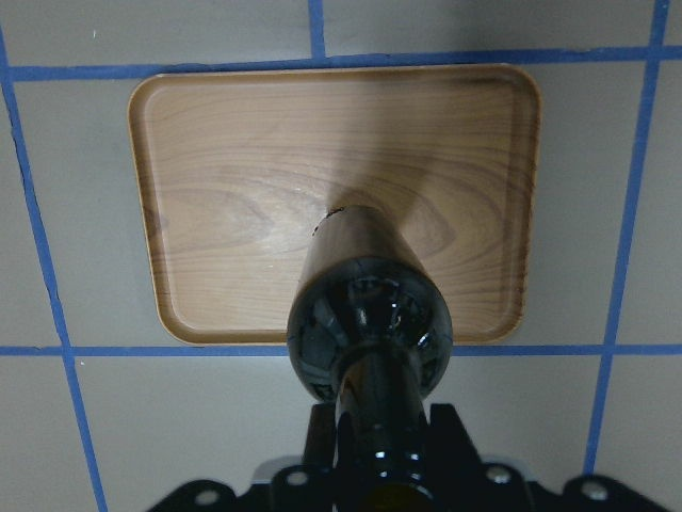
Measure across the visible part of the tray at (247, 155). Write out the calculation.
Real size ≈ 31.1 cm
Edges: (142, 209), (531, 203)
Size in the image = sqrt((531 - 142)^2 + (209 - 203)^2) = 389 px
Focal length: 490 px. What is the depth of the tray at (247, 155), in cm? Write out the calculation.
Distance from the camera = focal length * real size / size in the image = 490 * 31.1 / 389 = 39.2 cm
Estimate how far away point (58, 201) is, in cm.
40.3
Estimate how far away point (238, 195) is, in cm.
39.5
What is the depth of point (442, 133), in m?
0.373
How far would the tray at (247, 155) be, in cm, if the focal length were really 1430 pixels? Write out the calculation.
Distance from the camera = focal length * real size / size in the image = 1430 * 31.1 / 389 = 114.3 cm
